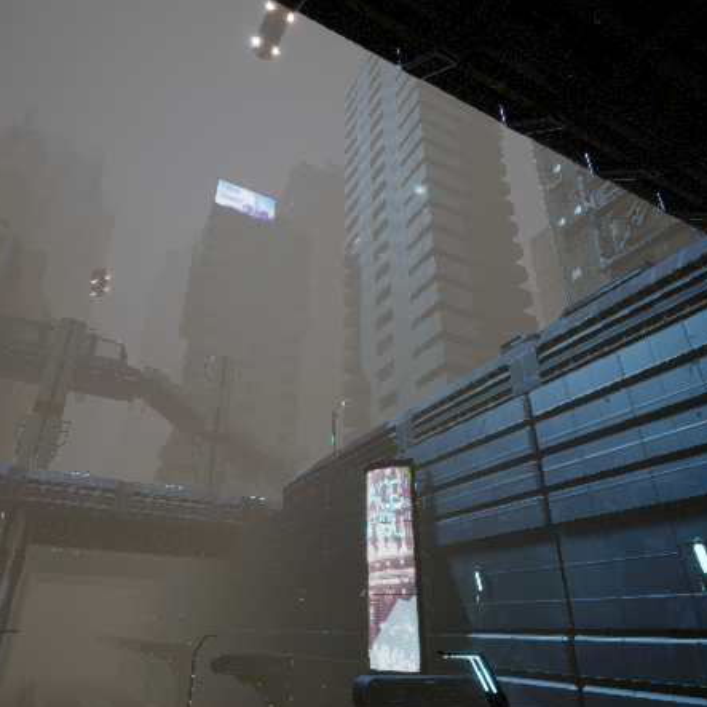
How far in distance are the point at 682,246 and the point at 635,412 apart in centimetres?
1820

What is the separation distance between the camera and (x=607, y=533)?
11.7 m

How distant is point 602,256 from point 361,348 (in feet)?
100

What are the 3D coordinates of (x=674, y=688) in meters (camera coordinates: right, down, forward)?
(5.89, 6.20, 9.68)

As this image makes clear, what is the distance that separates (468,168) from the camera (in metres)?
56.9

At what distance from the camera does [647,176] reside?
18.8ft

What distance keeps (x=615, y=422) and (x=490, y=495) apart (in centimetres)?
419

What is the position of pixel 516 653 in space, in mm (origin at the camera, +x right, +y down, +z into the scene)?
(3974, 7387, 12651)

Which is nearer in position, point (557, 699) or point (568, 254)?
point (557, 699)

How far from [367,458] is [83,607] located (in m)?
74.9

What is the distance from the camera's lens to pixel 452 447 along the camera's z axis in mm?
16611

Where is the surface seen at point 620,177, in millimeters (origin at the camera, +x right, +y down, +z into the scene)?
(2993, -1979, 6061)

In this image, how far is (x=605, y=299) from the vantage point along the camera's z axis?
14.0 m

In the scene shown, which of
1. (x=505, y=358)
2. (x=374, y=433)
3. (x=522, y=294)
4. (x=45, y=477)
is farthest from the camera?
(x=522, y=294)

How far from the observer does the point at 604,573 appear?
11524mm

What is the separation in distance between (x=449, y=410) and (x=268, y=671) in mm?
14149

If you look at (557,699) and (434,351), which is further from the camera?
(434,351)

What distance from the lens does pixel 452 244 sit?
162ft

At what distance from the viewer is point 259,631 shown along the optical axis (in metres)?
26.4

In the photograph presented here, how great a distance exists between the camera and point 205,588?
36.8 m

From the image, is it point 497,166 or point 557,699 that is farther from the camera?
point 497,166

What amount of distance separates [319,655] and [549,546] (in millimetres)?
12870

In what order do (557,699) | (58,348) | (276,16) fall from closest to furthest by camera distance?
1. (557,699)
2. (276,16)
3. (58,348)
